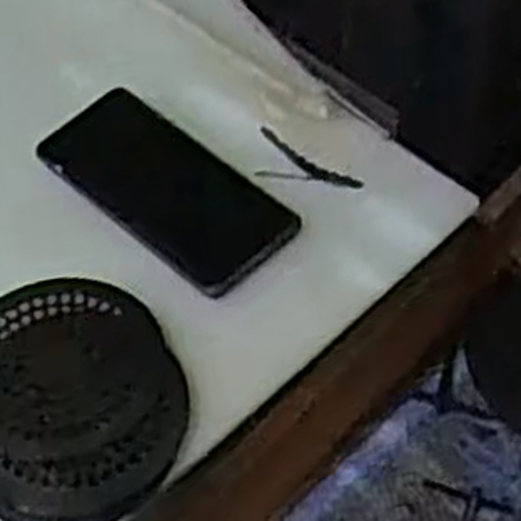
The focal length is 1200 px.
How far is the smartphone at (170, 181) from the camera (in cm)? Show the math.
Edge pixels: (77, 113), (262, 263)
Actual span parallel to the image plane ≈ 14.2 cm
Span in the image = √((262 - 77)² + (263 - 113)²) = 238 px
Distance = focal length · actual span / span in the image = 1200 · 14.2 / 238 = 71.6 cm
